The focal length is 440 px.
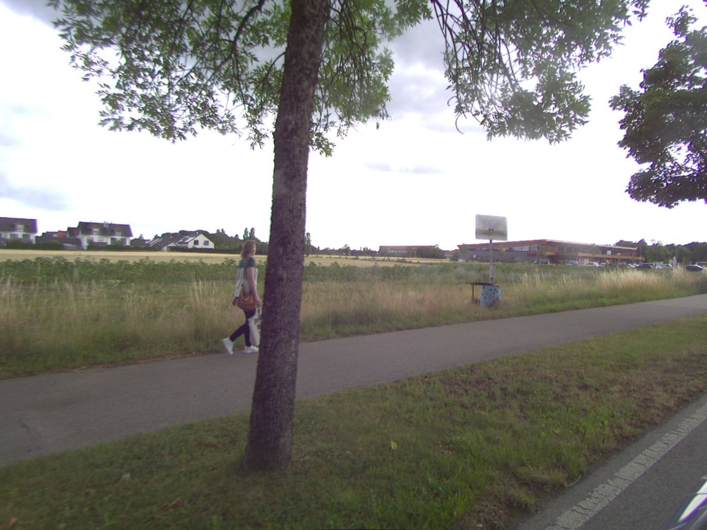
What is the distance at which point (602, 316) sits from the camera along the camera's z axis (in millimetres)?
11620

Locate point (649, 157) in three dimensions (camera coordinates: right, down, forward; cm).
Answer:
(669, -235, 973)

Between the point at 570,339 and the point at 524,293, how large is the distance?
5.56 metres

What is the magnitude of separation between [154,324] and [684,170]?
12.2 metres

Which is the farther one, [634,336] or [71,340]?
[634,336]

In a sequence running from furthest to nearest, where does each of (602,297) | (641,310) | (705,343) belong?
(602,297) > (641,310) > (705,343)

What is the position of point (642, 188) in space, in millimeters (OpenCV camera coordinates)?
(7493, -1907, 11169)

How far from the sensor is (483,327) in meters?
9.67

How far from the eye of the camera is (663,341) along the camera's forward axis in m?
7.73

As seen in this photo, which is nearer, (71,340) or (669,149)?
(71,340)

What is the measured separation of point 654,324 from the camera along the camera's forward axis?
32.1 ft

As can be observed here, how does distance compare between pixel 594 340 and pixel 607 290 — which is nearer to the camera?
pixel 594 340

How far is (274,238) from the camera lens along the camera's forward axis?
110 inches

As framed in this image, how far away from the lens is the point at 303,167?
2.85m

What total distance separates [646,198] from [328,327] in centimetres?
904

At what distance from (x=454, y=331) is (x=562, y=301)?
6.62 m

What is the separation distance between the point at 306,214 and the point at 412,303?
8.30m

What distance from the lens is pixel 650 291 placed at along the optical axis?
18843 millimetres

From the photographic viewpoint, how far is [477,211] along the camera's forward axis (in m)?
12.5

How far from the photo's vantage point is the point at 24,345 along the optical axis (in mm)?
6100

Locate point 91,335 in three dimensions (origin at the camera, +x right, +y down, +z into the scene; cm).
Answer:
(-397, 102, 676)

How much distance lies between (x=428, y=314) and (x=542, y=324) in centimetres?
264

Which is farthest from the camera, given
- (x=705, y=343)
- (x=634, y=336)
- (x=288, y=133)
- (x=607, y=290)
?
(x=607, y=290)
